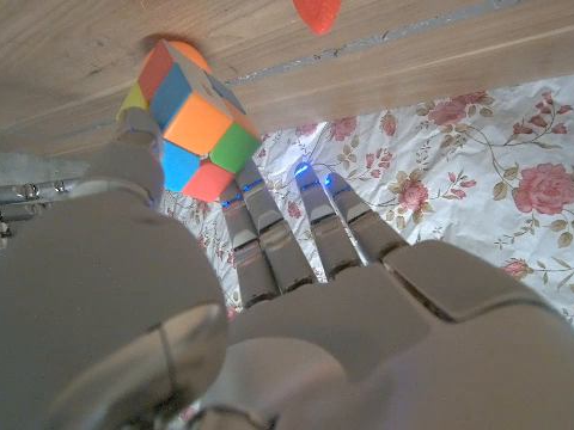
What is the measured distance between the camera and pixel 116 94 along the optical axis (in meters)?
0.434

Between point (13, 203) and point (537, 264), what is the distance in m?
0.752

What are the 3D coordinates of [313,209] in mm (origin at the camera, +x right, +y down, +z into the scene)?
(15, -3, 146)

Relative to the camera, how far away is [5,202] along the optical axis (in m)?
0.336

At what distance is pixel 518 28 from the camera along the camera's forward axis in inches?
11.99

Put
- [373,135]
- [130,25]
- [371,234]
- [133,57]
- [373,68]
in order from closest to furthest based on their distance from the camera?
1. [371,234]
2. [130,25]
3. [133,57]
4. [373,68]
5. [373,135]

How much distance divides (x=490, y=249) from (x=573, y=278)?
0.366 feet

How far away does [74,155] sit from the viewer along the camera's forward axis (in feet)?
2.657

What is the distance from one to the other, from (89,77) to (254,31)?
24.5 centimetres

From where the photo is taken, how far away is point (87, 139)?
0.653m

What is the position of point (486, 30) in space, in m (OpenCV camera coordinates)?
(0.230, -0.196, 0.305)

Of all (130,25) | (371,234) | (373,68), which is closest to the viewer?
(371,234)

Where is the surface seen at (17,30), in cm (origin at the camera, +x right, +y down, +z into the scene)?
(-26.8, -16.9, 28.1)

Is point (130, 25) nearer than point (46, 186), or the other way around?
point (130, 25)

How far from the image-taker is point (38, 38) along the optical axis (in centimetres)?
29.3

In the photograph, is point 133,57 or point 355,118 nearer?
point 133,57

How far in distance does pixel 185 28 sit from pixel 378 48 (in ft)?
0.734

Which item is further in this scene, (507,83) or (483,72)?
(507,83)

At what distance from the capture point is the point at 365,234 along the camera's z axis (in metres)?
0.119

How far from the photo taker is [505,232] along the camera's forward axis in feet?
1.444

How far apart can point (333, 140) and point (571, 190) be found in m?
0.415

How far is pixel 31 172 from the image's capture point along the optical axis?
0.770 metres

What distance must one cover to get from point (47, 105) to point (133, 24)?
0.302 meters
